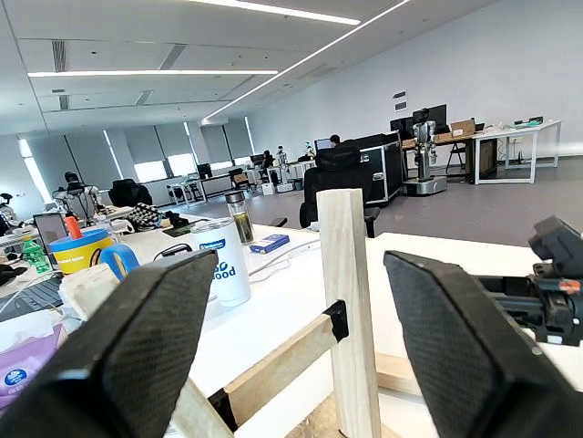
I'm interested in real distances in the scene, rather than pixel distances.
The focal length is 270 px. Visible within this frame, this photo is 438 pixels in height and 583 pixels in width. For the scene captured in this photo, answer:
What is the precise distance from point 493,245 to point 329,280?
503mm

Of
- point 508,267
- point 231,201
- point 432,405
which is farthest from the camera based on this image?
point 231,201

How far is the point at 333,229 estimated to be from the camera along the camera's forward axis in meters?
0.23

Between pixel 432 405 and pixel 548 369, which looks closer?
pixel 548 369

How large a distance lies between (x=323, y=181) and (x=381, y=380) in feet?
5.46

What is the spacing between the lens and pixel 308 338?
205 mm

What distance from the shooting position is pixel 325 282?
0.788 ft

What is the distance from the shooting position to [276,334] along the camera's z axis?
442 mm

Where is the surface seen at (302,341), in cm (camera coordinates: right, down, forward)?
(0.4, 7.6, 20.2)

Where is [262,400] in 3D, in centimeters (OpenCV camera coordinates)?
(-2.3, 10.6, 18.1)

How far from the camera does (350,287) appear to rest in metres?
0.22

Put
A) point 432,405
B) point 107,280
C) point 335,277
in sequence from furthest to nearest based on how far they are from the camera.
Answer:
point 335,277 > point 107,280 > point 432,405

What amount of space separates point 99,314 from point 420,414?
0.31m

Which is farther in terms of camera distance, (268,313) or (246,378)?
(268,313)

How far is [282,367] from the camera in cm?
19.1

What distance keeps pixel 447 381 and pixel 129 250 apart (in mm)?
508

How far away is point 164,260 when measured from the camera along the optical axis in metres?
0.08

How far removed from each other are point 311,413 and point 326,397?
1.73 inches

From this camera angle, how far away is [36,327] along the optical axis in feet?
1.46

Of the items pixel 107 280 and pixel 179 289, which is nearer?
pixel 179 289

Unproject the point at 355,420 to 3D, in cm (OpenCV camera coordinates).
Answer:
(5.0, 15.5, 23.7)

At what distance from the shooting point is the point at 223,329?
0.48m

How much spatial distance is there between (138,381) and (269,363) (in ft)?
0.46
